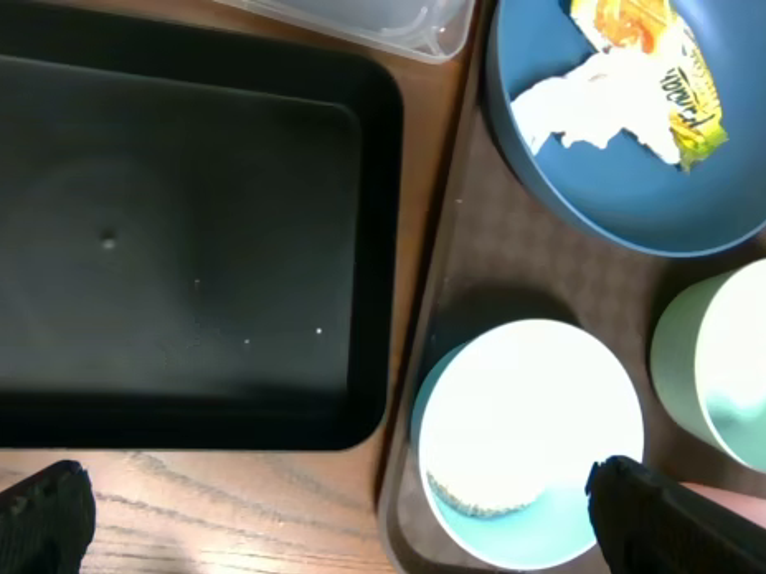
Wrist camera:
In image terms, the vertical direction the snack wrapper seen at 639,25 must move to reach the black tray seen at 99,256 is down.
Measured against the snack wrapper seen at 639,25, the black tray seen at 99,256 falls to the left in the image.
